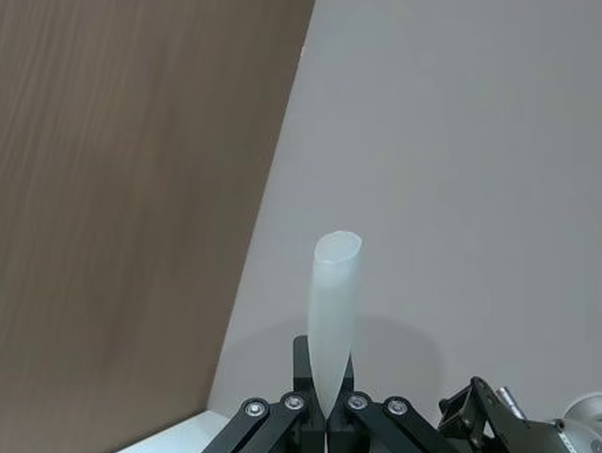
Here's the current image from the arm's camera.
Prompt: Where along the depth axis is the point at (89, 223), counting from the camera?
Response: The camera is 21.0 in from the point at (89, 223).

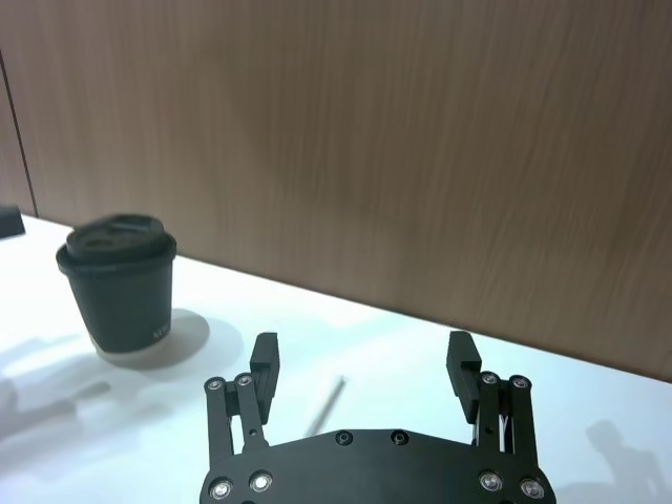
Prompt: Where along the depth axis is the point at (70, 434), counting from the camera?
Response: The camera is 11.1 in from the point at (70, 434).

